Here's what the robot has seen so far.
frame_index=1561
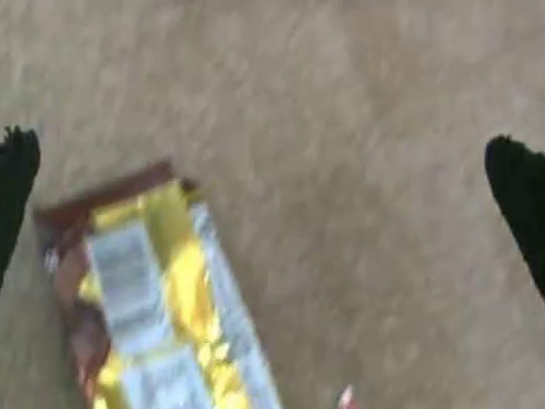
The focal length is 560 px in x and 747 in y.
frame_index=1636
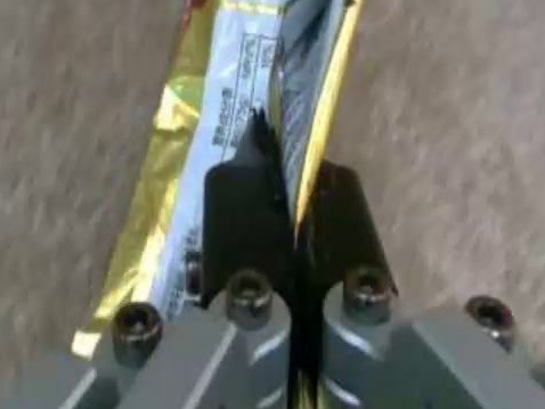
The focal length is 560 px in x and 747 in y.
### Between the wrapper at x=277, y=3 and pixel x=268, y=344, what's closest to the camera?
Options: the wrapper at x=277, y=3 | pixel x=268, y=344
pixel x=268, y=344

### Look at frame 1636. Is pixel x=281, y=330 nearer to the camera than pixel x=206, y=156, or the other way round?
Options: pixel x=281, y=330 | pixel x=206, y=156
pixel x=281, y=330

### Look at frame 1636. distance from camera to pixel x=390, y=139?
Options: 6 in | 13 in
6 in

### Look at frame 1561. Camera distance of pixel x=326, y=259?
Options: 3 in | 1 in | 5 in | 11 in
11 in

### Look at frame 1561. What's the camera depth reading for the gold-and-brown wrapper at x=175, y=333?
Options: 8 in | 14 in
8 in

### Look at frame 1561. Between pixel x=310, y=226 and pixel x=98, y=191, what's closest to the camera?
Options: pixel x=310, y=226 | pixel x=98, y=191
pixel x=98, y=191

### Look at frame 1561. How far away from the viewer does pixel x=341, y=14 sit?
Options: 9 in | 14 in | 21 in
14 in

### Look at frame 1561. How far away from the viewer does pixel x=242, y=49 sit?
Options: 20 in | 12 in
12 in

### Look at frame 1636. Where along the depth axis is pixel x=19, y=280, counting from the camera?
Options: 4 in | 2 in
4 in

